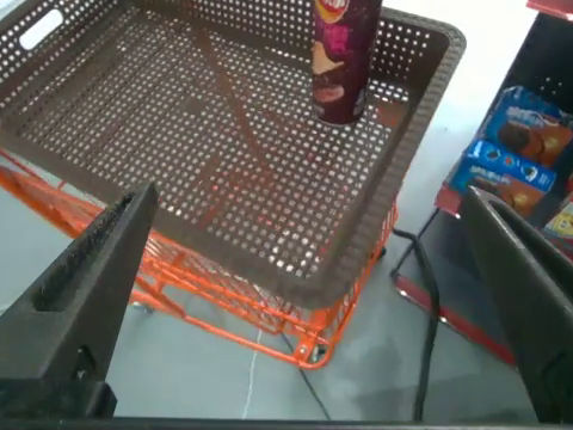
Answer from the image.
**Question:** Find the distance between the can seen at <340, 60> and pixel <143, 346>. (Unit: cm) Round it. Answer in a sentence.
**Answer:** Going straight from the can seen at <340, 60> to pixel <143, 346> covers 99 centimeters.

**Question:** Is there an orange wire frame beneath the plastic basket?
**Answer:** Yes, there is

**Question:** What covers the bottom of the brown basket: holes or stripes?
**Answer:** Holes

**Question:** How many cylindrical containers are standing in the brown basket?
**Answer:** Just one

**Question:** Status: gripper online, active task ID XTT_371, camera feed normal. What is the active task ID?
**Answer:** The active task ID is XTT_371.

